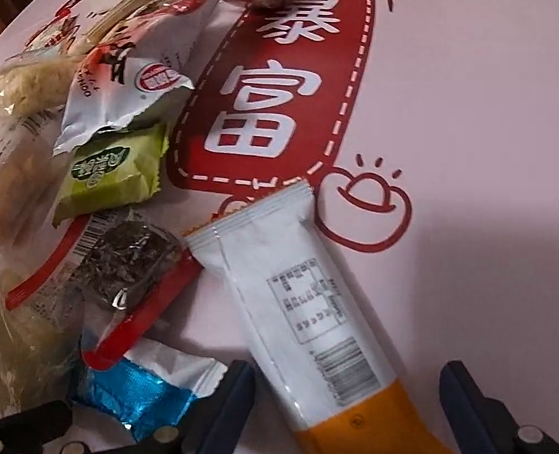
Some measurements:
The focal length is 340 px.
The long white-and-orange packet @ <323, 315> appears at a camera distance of 105 mm.
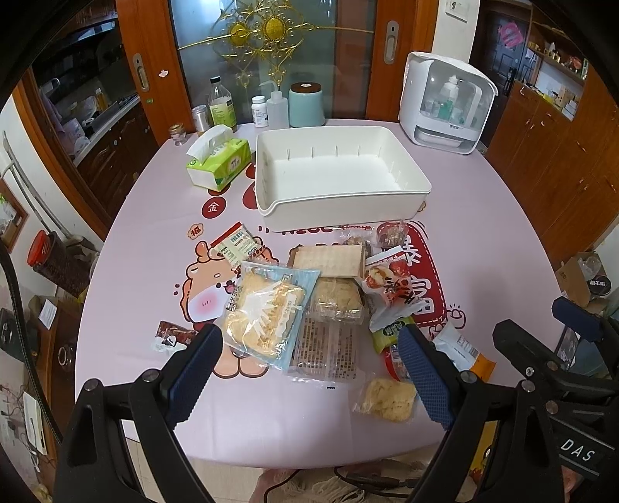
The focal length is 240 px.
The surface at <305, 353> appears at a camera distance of 275 mm.
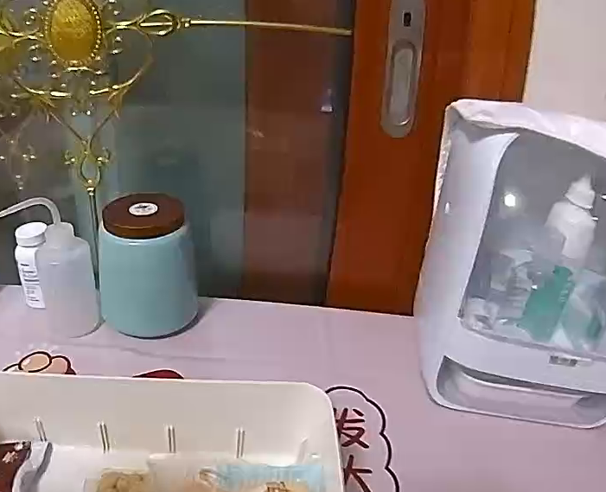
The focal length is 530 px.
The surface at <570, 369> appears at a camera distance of 449 mm.
